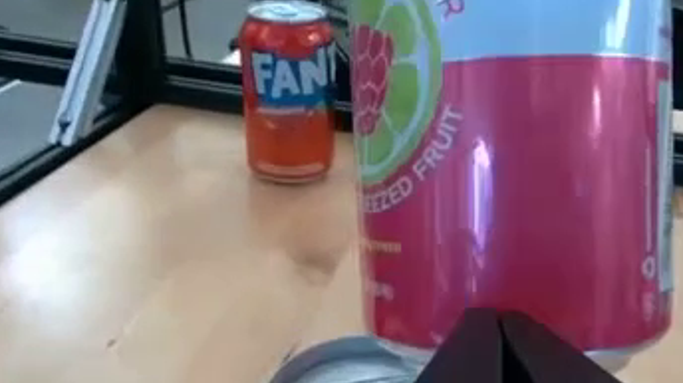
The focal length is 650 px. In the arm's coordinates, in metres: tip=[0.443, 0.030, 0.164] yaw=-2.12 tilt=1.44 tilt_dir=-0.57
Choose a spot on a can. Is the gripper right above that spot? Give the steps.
Can: at (515, 116)
Going straight down, the gripper lands at: (495, 344)
Error right in the picture: about -0.001 m
Error up in the picture: about 0.015 m
Picture right, in the arm's axes = (cos(yaw), sin(yaw)) = (cos(-2.12), sin(-2.12)) = (-0.522, -0.853)
Picture up, in the arm's axes = (-sin(yaw), cos(yaw)) = (0.853, -0.522)
Move = error right * picture right + error up * picture up = -0.001 * (-0.522, -0.853) + 0.015 * (0.853, -0.522) = (0.013, -0.007) m
Goal = tip + move = (0.443, 0.030) + (0.013, -0.007) = (0.456, 0.023) m
Length of the move = sqrt(0.013^2 + (-0.007)^2) = 0.015 m
Lined up (within 0.02 m)? 0.015 < 0.02, so yes
